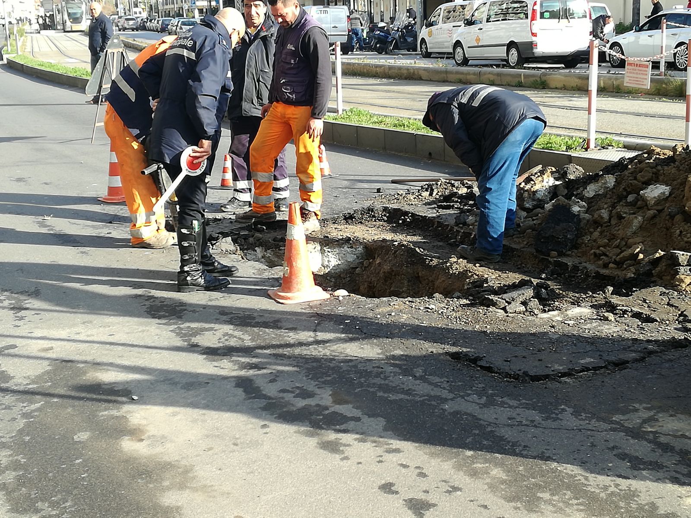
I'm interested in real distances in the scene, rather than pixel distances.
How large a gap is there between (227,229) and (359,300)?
8.01 ft

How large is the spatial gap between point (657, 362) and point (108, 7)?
1776 cm

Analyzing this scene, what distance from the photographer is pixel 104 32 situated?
18.8 metres

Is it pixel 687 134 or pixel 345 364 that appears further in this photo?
pixel 687 134

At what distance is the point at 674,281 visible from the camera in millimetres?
5195

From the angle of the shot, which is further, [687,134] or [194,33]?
[687,134]

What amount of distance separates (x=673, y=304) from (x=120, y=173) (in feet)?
14.9

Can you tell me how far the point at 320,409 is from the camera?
149 inches

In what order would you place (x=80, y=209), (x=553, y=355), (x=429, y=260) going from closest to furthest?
1. (x=553, y=355)
2. (x=429, y=260)
3. (x=80, y=209)

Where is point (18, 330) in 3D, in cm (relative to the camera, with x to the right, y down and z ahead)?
(-207, 46, 500)

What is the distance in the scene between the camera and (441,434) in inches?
138

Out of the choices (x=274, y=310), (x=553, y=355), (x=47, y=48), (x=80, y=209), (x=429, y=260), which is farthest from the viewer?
(x=47, y=48)

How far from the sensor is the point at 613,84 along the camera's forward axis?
16.4 metres

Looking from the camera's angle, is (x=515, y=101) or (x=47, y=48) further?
(x=47, y=48)

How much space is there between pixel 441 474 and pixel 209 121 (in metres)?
3.30

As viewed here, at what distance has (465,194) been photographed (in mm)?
8039

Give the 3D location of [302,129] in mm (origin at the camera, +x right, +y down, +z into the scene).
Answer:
(-383, -1154, 7023)

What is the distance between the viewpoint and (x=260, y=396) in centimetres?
396

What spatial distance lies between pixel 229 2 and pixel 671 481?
22.0 ft

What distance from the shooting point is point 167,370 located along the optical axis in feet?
14.1

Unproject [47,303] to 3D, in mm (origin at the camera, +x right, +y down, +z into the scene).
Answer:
(-2085, 312, 5504)

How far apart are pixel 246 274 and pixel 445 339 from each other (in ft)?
6.66

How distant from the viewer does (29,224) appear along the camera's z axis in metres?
7.75
